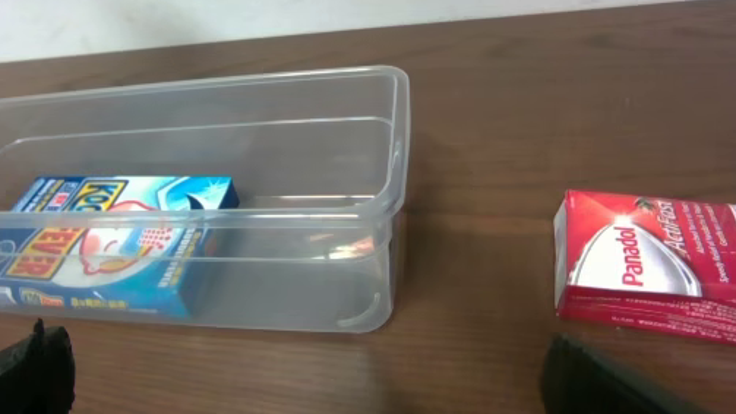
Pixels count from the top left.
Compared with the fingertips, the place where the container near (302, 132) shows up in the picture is higher.
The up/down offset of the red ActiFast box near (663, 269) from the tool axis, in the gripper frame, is 5.1 centimeters down.
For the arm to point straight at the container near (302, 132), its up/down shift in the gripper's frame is 2.2 centimeters down.
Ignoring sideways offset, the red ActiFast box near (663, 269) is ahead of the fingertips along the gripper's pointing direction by 11.4 centimeters.
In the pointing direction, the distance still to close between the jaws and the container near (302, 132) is 23.4 centimeters.
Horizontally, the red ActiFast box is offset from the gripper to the right.
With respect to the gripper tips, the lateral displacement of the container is 0.4 centimeters left.
